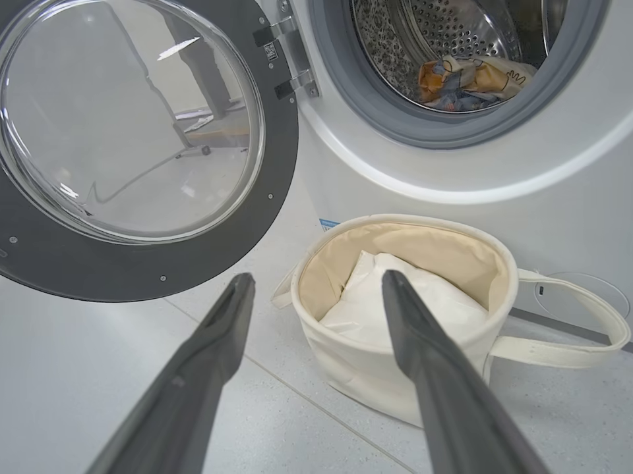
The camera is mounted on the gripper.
range to the point at column 49, row 340	103.6 cm
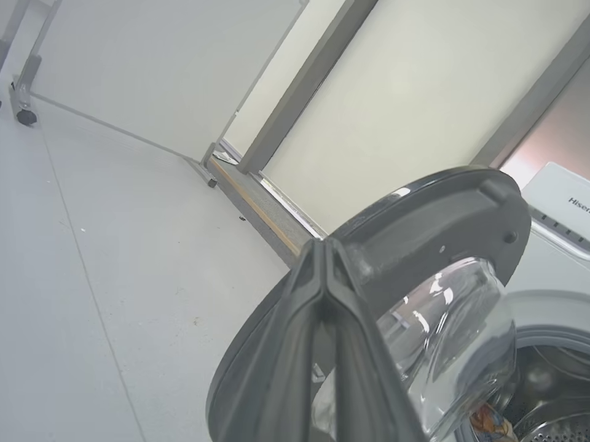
range to the point at column 582, row 300	44.0 cm
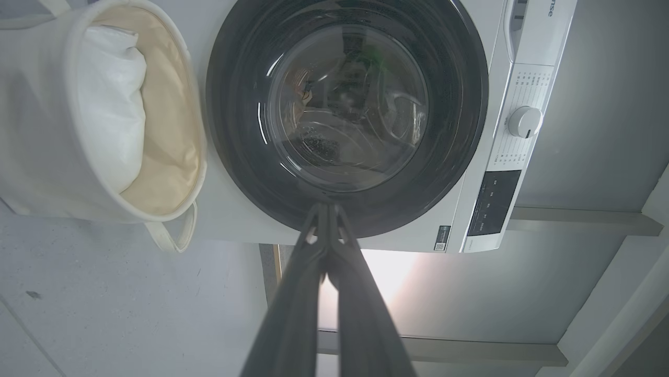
range to the door seen at column 460, row 105	42.7 cm
